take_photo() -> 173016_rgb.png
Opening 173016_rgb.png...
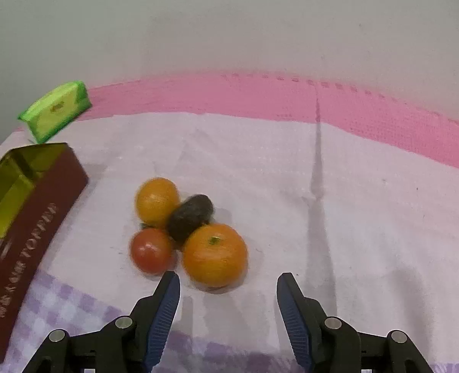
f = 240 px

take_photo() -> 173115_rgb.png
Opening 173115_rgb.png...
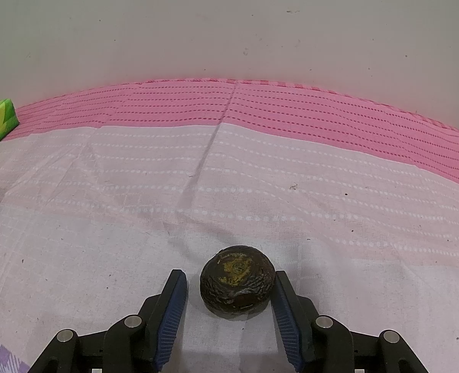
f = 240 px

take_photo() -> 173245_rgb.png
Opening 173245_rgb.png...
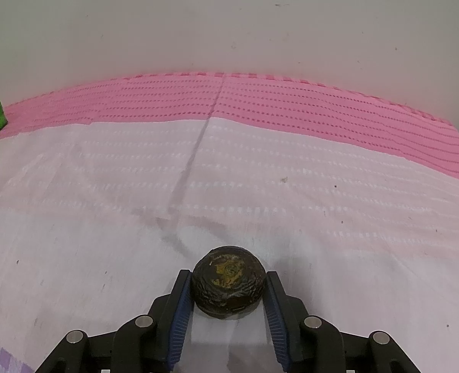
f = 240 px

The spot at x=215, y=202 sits 15.8 cm from the camera.
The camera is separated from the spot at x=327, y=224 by 15.4 cm.
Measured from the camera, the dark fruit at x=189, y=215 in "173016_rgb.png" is 15.1 cm away.
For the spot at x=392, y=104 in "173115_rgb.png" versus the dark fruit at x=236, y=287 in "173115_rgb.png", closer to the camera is the dark fruit at x=236, y=287 in "173115_rgb.png".
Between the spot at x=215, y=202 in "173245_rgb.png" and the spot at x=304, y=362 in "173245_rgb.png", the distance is 11.6 cm.
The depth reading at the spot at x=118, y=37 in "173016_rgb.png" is 37.2 cm.
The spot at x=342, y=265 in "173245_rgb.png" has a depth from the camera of 13.2 cm.
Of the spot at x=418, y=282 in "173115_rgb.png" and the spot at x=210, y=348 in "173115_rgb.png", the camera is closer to the spot at x=210, y=348 in "173115_rgb.png".
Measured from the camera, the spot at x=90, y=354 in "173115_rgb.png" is 5.4 cm away.
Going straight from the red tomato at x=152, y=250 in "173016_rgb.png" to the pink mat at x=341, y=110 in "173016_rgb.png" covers 29.5 cm.
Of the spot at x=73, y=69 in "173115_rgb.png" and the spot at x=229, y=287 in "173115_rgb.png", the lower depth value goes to the spot at x=229, y=287 in "173115_rgb.png".
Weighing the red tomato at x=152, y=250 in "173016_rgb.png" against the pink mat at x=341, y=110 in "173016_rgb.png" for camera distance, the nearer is the red tomato.
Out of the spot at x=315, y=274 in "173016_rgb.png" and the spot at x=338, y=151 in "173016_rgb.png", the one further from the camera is the spot at x=338, y=151 in "173016_rgb.png".
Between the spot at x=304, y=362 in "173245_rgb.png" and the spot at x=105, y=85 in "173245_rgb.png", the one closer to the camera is the spot at x=304, y=362 in "173245_rgb.png".
